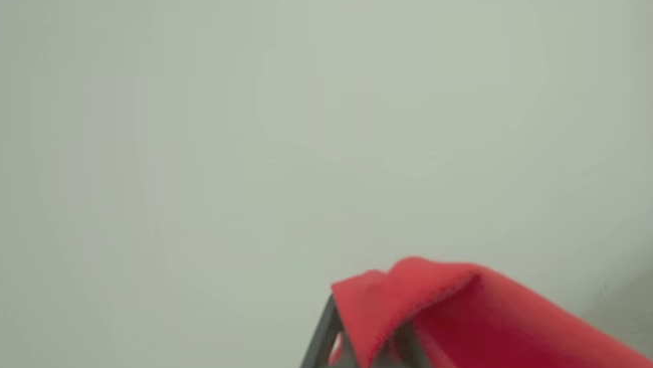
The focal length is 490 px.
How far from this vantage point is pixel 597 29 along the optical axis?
93.7cm

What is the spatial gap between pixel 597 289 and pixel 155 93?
35.10 inches

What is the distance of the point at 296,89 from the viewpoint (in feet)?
2.35

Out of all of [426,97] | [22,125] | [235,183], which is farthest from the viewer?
[426,97]

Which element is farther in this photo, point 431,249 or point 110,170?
point 431,249

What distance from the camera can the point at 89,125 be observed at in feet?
2.04

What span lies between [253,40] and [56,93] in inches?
9.77

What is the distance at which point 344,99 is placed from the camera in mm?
743

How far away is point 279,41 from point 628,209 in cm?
79.6

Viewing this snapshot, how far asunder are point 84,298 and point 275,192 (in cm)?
27.3

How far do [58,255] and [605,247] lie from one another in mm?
965

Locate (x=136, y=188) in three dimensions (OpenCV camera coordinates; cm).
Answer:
(-23.6, 0.7, 63.9)

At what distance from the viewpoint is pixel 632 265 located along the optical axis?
3.260ft

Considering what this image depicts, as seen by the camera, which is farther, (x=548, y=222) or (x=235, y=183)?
(x=548, y=222)

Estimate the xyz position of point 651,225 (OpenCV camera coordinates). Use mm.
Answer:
(719, 89, 1018)

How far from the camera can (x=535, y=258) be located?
34.99 inches

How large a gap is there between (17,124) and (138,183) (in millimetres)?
142

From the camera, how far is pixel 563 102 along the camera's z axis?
35.66 inches

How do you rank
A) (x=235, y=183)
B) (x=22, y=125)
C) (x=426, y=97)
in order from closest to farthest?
(x=22, y=125) → (x=235, y=183) → (x=426, y=97)

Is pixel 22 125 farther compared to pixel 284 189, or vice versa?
pixel 284 189

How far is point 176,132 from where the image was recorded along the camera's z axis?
65.7 centimetres

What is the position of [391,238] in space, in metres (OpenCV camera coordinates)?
(0.104, 0.087, 0.773)

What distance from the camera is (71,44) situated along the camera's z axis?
2.014ft
